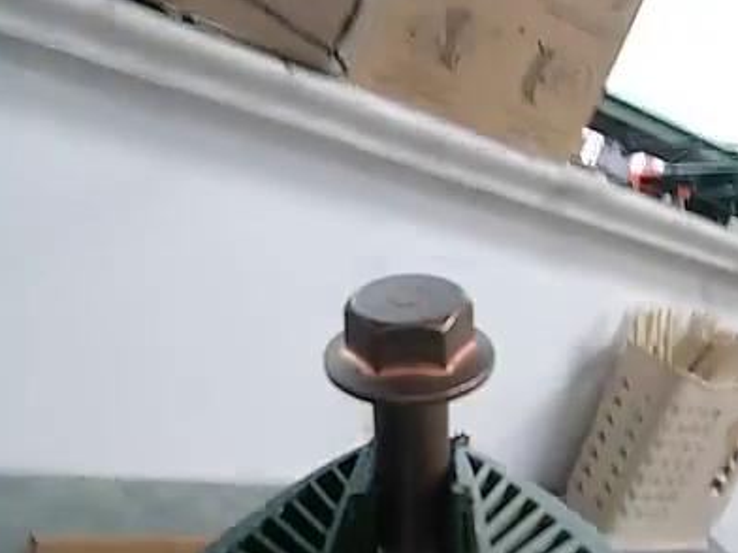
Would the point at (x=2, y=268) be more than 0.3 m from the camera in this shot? yes
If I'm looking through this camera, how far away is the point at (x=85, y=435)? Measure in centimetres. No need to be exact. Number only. 57
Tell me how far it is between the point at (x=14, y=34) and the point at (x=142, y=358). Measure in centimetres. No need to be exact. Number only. 21
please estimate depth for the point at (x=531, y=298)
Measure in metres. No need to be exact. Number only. 0.70
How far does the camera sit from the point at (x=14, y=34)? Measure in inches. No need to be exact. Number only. 19
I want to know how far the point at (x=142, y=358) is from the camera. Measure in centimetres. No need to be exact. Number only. 57
